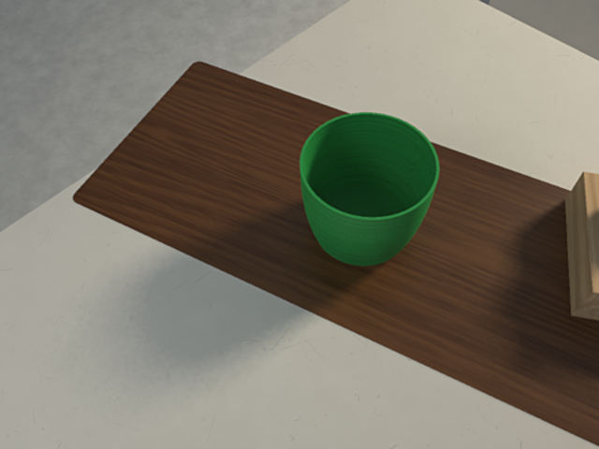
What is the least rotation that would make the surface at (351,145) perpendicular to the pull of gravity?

85°

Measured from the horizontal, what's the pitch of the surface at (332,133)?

89°

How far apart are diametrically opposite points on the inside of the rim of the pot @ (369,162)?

12 centimetres

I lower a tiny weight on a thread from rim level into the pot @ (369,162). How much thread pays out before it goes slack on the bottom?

9 centimetres

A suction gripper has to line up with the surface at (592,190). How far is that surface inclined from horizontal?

0°

